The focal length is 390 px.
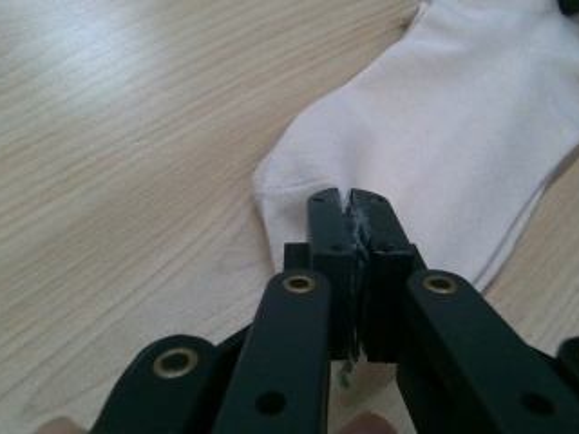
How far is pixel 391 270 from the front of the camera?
0.079m

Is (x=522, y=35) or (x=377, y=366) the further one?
(x=522, y=35)

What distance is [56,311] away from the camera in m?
0.113

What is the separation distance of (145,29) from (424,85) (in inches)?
4.82

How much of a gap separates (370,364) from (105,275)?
8.0cm

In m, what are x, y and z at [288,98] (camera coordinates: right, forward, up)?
(0.000, 0.159, 0.048)

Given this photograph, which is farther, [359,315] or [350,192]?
[350,192]

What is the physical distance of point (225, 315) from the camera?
0.115 metres

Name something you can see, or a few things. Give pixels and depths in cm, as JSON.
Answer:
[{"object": "sock", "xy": [465, 116], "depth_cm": 15.3}]

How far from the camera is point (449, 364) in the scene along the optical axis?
0.184ft

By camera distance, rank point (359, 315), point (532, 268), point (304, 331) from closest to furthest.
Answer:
point (304, 331)
point (359, 315)
point (532, 268)

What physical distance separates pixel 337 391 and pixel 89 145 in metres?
0.116

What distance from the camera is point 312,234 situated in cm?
8.7

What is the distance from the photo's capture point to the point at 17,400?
101 millimetres

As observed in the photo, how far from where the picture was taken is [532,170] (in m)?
0.141

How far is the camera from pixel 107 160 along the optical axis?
13.9 centimetres

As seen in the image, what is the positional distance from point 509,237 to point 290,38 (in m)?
0.124

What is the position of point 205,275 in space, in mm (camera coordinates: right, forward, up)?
(-25, 120, -18)
